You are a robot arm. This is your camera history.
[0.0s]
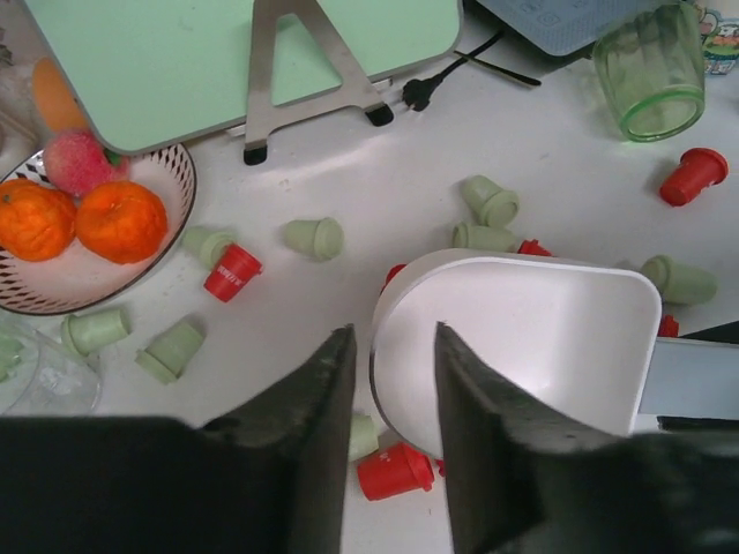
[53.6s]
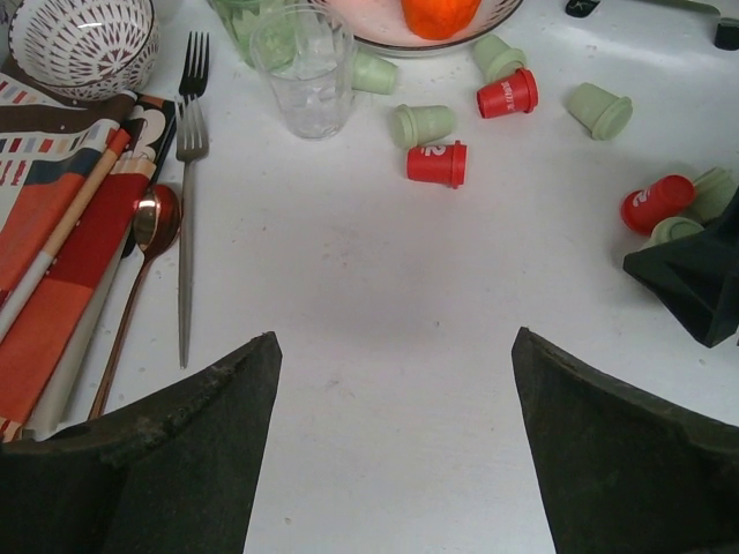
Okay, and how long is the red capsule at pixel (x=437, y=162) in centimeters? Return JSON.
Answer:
{"answer_cm": 4.4}
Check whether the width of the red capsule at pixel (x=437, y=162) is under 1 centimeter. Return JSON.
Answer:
{"answer": false}
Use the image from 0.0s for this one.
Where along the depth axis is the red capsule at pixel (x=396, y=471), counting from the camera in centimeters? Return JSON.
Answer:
{"answer_cm": 27.4}
